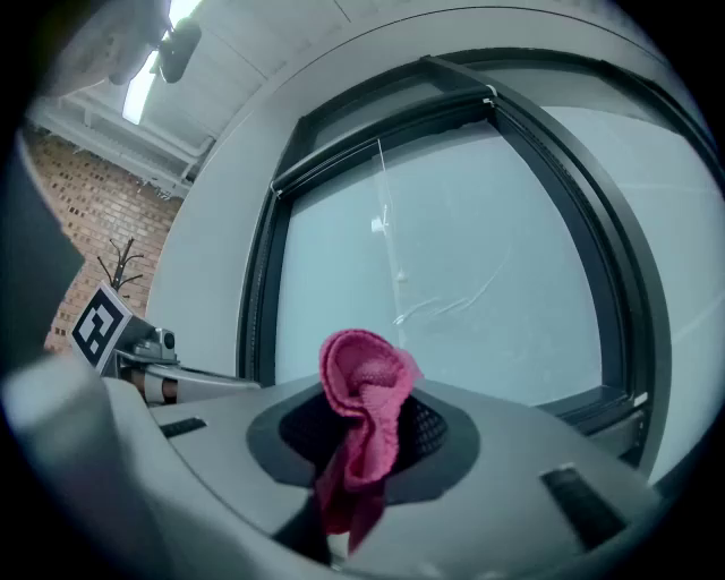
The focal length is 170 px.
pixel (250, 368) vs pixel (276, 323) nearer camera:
pixel (250, 368)
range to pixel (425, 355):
29 cm
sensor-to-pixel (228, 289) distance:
47 cm
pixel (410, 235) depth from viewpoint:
37 cm
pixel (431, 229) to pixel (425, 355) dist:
26 cm
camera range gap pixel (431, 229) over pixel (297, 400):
28 cm
